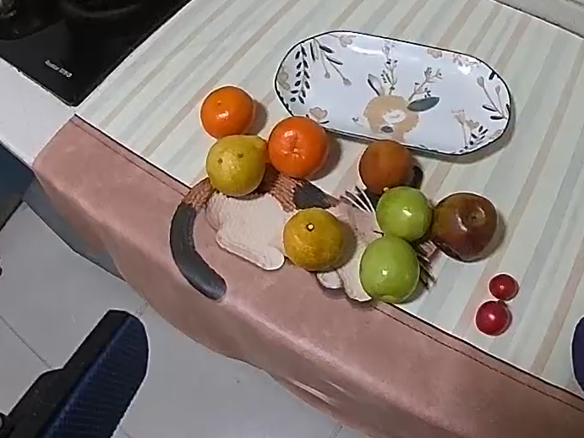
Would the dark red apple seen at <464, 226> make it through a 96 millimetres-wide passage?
yes
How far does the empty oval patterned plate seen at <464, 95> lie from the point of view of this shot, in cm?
about 62.2 centimetres
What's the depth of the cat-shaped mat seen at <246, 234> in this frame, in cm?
about 52.8 centimetres
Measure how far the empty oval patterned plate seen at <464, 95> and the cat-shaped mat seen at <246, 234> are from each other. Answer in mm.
about 306 millimetres
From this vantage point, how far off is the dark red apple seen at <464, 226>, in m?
about 0.477 metres
